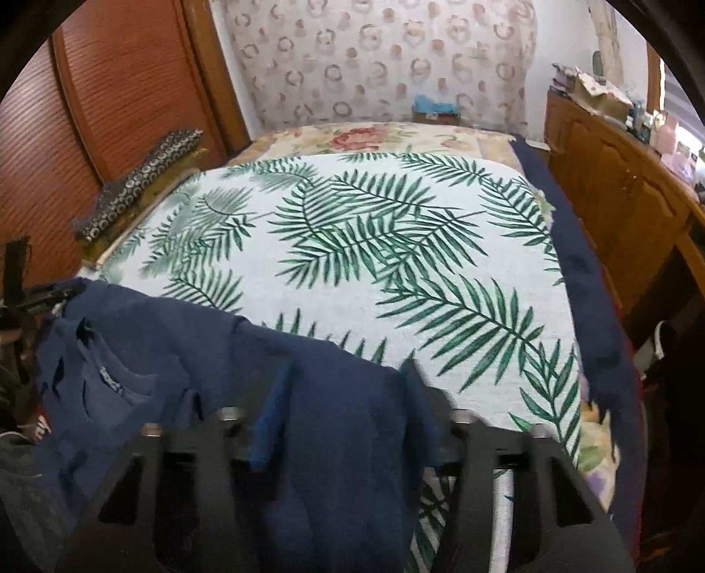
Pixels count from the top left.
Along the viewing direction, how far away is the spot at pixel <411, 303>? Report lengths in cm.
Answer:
16.5 cm
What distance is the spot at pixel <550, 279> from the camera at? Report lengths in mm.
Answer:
153 mm
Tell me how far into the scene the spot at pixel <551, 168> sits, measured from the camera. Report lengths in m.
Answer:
1.370 m
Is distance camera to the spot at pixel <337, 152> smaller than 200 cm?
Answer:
yes
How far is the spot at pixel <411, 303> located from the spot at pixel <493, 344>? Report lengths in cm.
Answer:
5.7 cm
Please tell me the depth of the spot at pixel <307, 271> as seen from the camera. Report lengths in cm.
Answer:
20.0 cm
